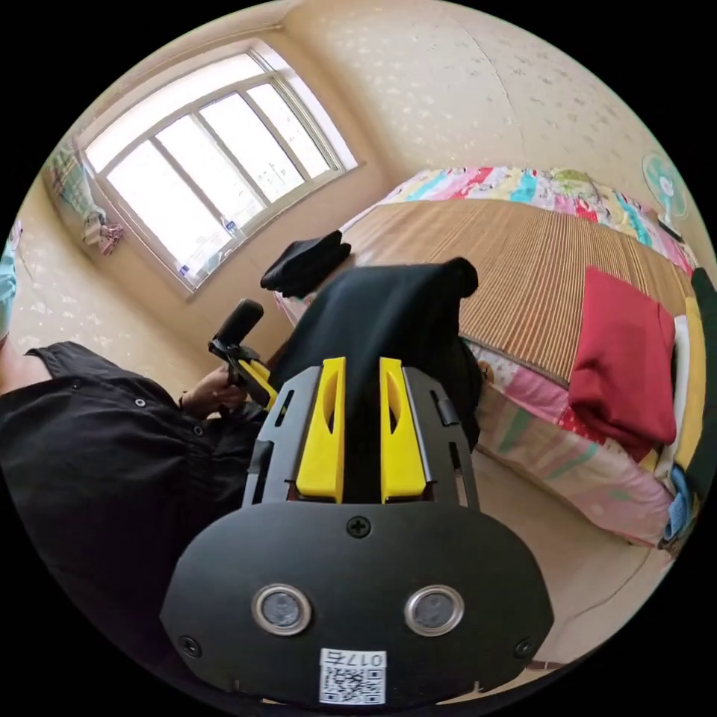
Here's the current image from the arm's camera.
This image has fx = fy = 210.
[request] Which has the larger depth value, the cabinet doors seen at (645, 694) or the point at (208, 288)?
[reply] No cabinet doors visible.
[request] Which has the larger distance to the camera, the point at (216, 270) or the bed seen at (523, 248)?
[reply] point at (216, 270)
